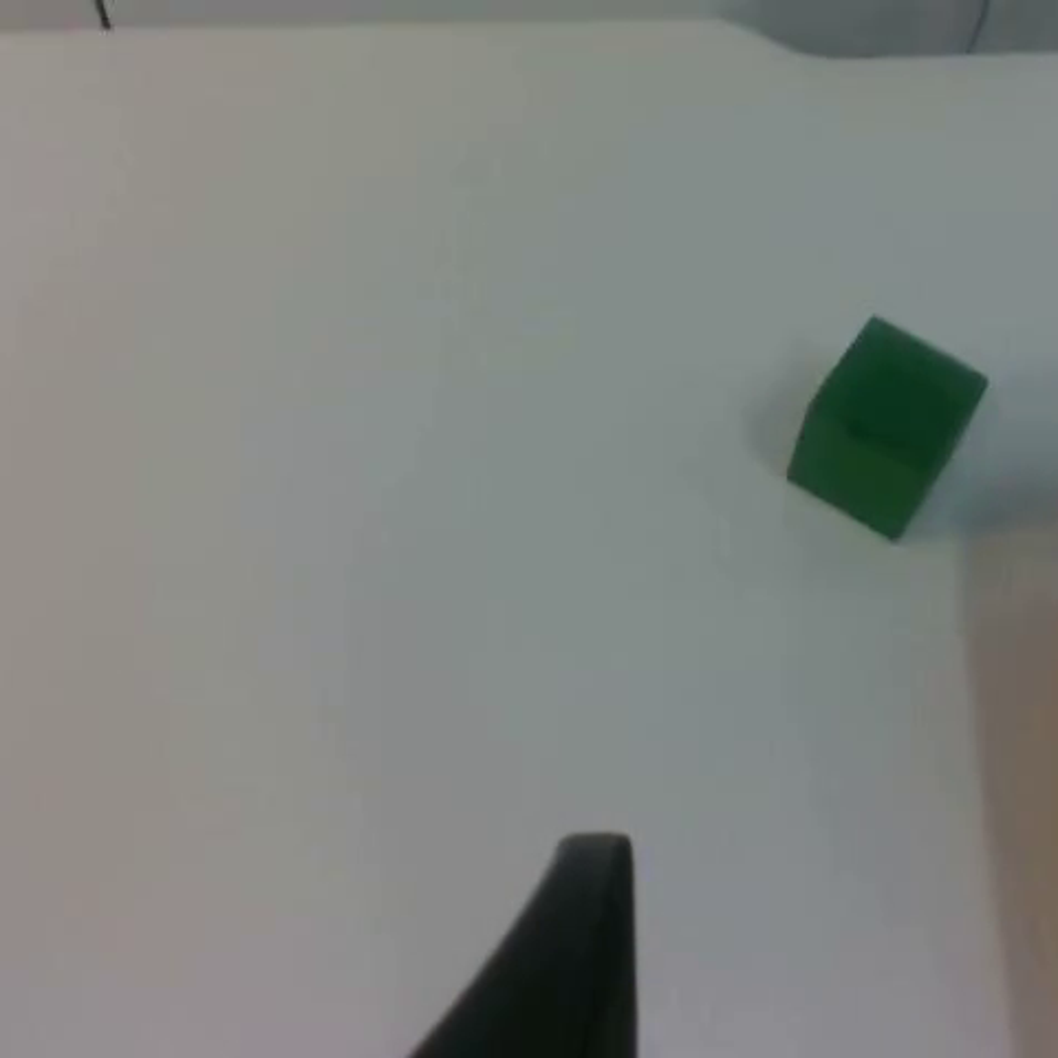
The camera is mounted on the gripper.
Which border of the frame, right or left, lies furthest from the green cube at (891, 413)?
left
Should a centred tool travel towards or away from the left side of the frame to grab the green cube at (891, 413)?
away from
